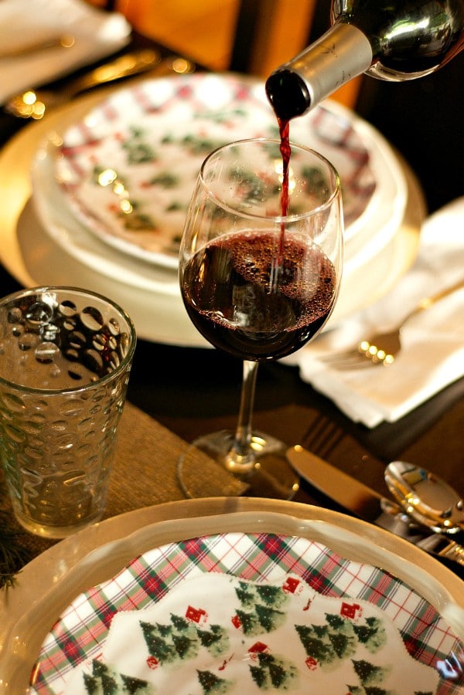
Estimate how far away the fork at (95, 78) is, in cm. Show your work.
Edge pixels: (4, 112), (181, 57)
Real span ≈ 15.3 cm
Apparent span = √((181 - 4)² + (112 - 57)²) = 185 px
Focal length ≈ 1500 px
Depth = focal length · real span / apparent span = 1500 · 15.3 / 185 = 124.1 cm
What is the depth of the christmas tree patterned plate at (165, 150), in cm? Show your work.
Edge pixels: (57, 183), (372, 138)
Real span ≈ 24.0 cm
Apparent span = √((372 - 57)² + (183 - 138)²) = 318 px
Depth = focal length · real span / apparent span = 1500 · 24.0 / 318 = 113.2 cm
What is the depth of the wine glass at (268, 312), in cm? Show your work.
Edge pixels: (275, 140), (214, 478)
Real span ≈ 19.7 cm
Apparent span = √((275 - 214)² + (478 - 140)²) = 343 px
Depth = focal length · real span / apparent span = 1500 · 19.7 / 343 = 86.2 cm
